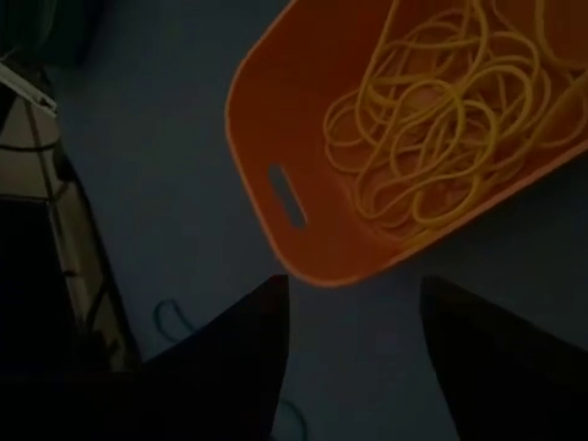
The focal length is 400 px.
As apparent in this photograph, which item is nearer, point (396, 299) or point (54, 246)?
point (396, 299)

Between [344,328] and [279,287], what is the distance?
11.7 cm

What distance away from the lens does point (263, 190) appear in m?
0.17

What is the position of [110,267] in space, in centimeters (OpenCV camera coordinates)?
(-15.9, 4.1, 35.6)

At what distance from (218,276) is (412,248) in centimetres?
15.8

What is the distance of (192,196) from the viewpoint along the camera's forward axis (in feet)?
0.94

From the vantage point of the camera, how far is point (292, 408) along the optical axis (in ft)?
0.72

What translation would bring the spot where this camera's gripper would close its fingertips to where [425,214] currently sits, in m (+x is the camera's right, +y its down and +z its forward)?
(0.034, -0.021, 0.046)

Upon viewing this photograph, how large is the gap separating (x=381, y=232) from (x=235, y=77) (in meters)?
0.09

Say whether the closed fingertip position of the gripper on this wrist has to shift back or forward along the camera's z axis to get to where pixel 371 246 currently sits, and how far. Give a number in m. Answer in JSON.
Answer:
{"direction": "forward", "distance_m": 0.069}

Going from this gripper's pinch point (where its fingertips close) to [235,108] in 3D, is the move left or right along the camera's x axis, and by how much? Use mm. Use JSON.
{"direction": "left", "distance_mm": 43}

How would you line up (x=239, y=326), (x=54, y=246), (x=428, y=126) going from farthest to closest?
(x=54, y=246) → (x=428, y=126) → (x=239, y=326)

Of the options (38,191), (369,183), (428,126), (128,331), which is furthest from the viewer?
(38,191)

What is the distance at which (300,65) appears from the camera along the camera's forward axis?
17.3 centimetres

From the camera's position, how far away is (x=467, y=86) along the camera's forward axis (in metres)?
0.14

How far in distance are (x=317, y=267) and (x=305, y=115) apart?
83 mm

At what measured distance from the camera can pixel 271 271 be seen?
236 mm

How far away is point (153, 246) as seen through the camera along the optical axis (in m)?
0.32

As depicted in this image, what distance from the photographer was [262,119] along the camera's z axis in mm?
178

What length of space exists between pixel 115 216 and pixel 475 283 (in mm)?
301

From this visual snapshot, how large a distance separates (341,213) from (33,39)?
406mm

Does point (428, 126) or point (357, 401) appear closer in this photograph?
point (428, 126)

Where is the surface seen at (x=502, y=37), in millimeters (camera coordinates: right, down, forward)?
(77, -68, 140)

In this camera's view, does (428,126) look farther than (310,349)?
No

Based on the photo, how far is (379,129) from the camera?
0.593 feet

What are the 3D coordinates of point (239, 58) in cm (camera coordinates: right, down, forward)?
(-3.5, -10.6, 26.3)

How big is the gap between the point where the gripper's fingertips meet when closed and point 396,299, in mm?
84
